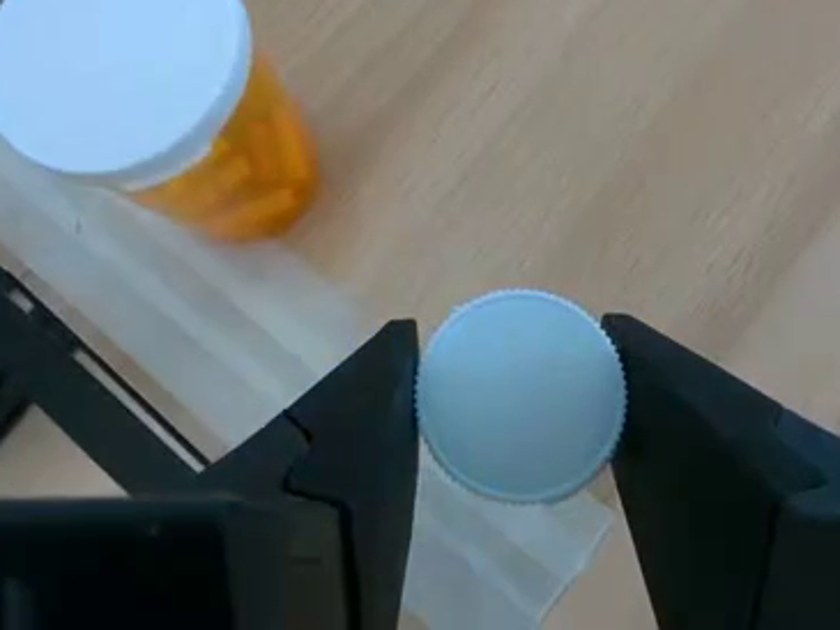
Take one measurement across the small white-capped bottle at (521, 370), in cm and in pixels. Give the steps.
Physical span ≈ 2.5 cm
Edge pixels: (521, 290), (521, 502)
Span in the image = 502 − 290 = 212 px
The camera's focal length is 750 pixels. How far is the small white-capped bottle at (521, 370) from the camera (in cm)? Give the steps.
Distance = focal length × physical span / span in the image = 750 × 2.5 / 212 = 8.8 cm
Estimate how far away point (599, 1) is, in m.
0.19
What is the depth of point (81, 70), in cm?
12.2
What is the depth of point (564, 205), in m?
0.18
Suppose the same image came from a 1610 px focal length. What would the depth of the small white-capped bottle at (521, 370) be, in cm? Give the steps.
Distance = focal length × physical span / span in the image = 1610 × 2.5 / 212 = 19.0 cm
